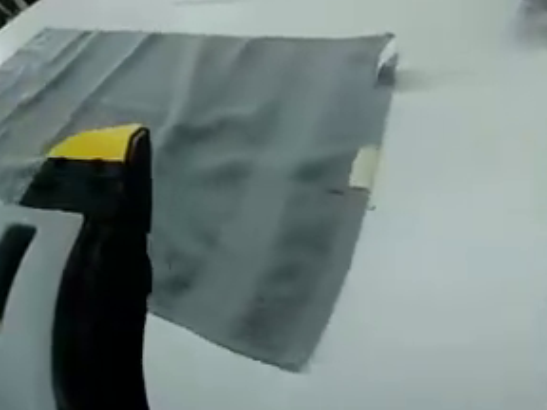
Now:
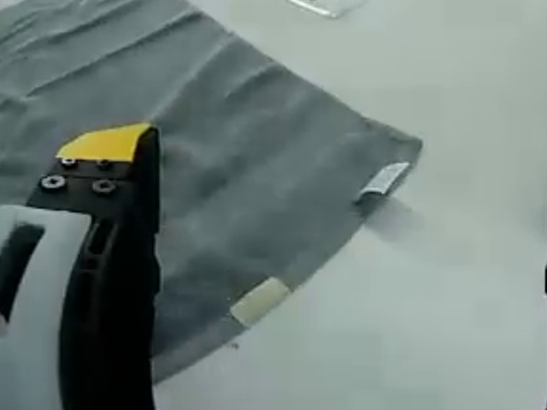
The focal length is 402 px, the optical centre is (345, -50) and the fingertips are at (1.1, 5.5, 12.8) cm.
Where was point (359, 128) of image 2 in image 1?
[346, 44]
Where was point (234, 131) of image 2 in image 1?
[255, 85]
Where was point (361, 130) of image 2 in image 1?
[348, 44]
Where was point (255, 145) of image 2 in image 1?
[281, 84]
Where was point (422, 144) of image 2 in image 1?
[393, 34]
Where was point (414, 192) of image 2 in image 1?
[412, 60]
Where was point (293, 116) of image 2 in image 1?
[296, 57]
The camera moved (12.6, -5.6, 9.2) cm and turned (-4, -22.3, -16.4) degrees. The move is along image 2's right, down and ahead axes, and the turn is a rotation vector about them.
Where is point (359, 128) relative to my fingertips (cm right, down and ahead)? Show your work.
Match in image 1: (346, 44)
Lens distortion: large, but it has little effect on this depth
Without the rotation = (346, 44) rotated by (4, 22.3, 16.4) degrees = (482, 40)
Parallax in x = 482 - 359 = 123 px
Pixels from centre = 482 - 345 = 137 px
Depth = (focal length · move right - pixels from centre · move ahead) / parallax = (402 · 12.6 - 137 · 9.2) / 123 = (5065.2 - 1260.4) / 123 = 3804.8 / 123 = 30.9 cm
Right of the camera ≈ 1.2 cm
Down from the camera ≈ 14.7 cm
From the fingertips = (right, down, depth) - fingertips = (1.2, 14.7, 30.9) - (1.1, 5.5, 12.8) = (0.1, 9.2, 18.1) cm
Between the fingers? no
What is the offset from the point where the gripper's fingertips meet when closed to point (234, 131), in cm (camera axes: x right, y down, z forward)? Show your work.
Match in image 1: (255, 85)
Lens distortion: large, but it has little effect on this depth
Without the rotation = (255, 85) rotated by (4, 22.3, 16.4) degrees = (383, 44)
Parallax in x = 383 - 234 = 149 px
Pixels from centre = 383 - 345 = 38 px
Depth = (focal length · move right - pixels from centre · move ahead) / parallax = (402 · 12.6 - 38 · 9.2) / 149 = (5065.2 - 349.6) / 149 = 4715.6 / 149 = 31.6 cm
Right of the camera ≈ -9.7 cm
Down from the camera ≈ 15.8 cm
From the fingertips = (right, down, depth) - fingertips = (-9.7, 15.8, 31.6) - (1.1, 5.5, 12.8) = (-10.8, 10.3, 18.8) cm
Between the fingers? no
